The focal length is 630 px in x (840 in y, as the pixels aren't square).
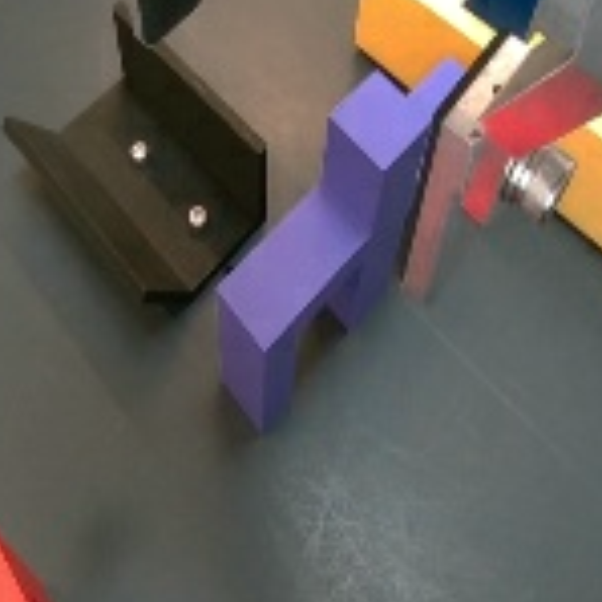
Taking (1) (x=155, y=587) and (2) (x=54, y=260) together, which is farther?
(2) (x=54, y=260)

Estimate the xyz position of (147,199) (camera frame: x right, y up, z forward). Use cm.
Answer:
(-8.7, 4.3, 35.0)

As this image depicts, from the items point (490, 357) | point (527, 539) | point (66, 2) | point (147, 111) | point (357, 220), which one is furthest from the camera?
point (66, 2)

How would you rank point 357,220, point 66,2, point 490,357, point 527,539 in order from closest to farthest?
point 357,220, point 527,539, point 490,357, point 66,2

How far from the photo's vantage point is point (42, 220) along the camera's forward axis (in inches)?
13.68

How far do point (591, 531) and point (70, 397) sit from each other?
0.251 metres

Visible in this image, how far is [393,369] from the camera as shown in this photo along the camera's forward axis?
0.327 m

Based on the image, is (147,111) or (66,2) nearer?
(147,111)

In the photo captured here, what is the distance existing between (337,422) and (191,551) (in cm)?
8.3

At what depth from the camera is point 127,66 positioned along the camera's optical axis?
1.205 ft

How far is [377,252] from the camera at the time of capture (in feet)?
0.974

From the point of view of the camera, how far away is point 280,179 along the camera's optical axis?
36.9 cm

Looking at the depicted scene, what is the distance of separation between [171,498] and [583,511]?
0.191 meters

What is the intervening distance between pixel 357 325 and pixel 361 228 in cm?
6.8

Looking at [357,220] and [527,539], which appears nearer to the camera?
[357,220]

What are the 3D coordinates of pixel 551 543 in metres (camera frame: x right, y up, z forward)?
(0.113, -0.082, 0.299)

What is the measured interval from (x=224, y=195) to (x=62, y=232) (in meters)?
0.093

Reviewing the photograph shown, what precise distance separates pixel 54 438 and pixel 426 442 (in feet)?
0.590

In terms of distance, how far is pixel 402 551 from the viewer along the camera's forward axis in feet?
0.958

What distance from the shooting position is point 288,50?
412 mm

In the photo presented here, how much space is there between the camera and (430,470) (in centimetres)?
30.8

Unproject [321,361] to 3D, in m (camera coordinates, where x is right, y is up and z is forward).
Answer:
(0.010, -0.023, 0.326)

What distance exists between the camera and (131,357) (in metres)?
0.319
